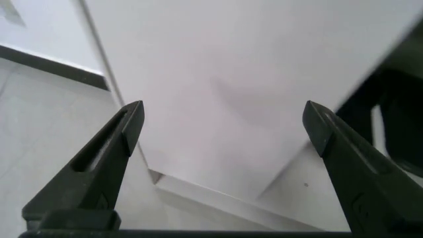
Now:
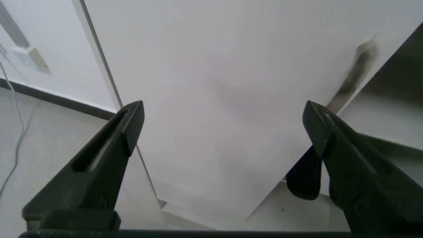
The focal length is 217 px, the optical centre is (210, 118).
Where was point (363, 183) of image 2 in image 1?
on the gripper
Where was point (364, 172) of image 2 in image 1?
on the gripper
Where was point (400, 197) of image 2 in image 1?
on the gripper
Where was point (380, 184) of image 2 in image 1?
on the gripper
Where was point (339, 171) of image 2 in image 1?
on the gripper
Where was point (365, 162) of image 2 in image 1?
on the gripper
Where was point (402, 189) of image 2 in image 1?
on the gripper
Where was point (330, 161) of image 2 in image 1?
on the gripper
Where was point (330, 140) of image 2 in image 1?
on the gripper
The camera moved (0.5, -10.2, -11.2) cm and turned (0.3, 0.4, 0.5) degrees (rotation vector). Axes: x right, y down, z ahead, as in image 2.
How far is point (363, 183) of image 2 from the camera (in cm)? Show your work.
Match in image 1: it moves with the camera, so can't triangulate
Depth by eye ≈ 7.7 cm
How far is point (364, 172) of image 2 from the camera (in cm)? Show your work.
Match in image 1: it moves with the camera, so can't triangulate
Depth by eye ≈ 7.7 cm
